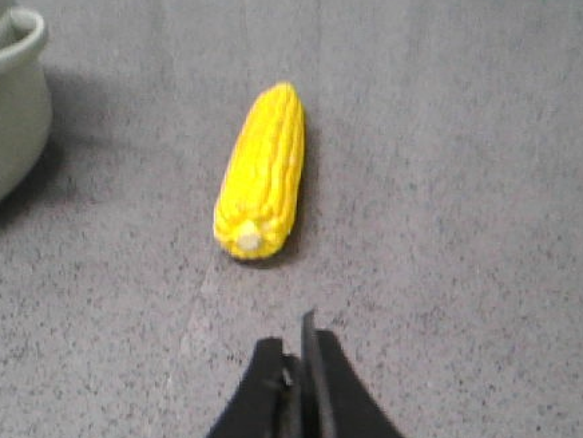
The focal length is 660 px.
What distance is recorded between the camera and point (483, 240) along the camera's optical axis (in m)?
0.420

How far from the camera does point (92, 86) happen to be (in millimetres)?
565

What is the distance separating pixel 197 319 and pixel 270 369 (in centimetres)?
28.2

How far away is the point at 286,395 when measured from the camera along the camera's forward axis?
0.302 ft

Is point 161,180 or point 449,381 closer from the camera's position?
point 449,381

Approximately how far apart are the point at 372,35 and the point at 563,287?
333 millimetres

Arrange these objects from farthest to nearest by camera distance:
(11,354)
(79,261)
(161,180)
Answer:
(161,180), (79,261), (11,354)

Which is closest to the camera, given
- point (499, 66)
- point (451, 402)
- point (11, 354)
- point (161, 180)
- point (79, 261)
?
point (451, 402)

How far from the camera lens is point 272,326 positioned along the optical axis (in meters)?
0.371

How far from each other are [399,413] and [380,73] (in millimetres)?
336

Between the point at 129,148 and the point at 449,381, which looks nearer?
the point at 449,381

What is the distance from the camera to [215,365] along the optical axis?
1.152 ft

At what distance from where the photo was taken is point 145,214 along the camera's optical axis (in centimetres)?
44.0

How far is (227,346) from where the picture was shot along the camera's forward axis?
1.184ft

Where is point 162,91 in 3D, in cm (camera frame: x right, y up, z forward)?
(-11.0, 10.8, 55.8)

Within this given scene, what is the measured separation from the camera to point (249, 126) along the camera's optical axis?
44.6 centimetres

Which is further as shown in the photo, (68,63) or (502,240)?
(68,63)

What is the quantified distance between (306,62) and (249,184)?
24.0 cm

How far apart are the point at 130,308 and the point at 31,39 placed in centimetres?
16.1

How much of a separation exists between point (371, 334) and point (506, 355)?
0.235ft

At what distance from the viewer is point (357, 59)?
59.7 cm

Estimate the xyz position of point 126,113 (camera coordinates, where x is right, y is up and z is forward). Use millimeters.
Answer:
(-134, 86, 534)

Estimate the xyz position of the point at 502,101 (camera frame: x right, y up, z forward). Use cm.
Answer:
(17.2, 9.6, 54.0)
